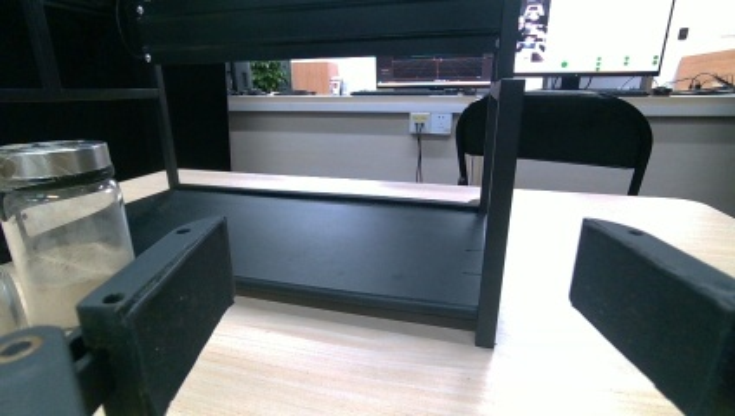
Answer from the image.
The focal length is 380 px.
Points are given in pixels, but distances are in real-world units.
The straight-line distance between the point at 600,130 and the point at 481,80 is 3.6 feet.
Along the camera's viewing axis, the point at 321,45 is 1.4 feet out.
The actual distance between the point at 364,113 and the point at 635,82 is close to 4.4 feet.
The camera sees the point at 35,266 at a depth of 0.8 feet.
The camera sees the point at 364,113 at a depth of 6.0 feet.
